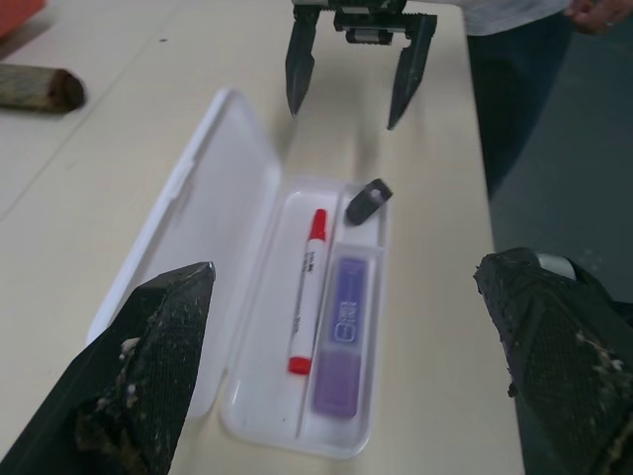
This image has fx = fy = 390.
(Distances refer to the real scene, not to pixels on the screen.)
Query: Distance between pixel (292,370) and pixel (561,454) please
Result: 0.185 m
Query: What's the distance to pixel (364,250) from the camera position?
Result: 0.291 m
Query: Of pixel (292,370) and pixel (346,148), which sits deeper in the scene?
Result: pixel (346,148)
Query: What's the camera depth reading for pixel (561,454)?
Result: 0.068 m
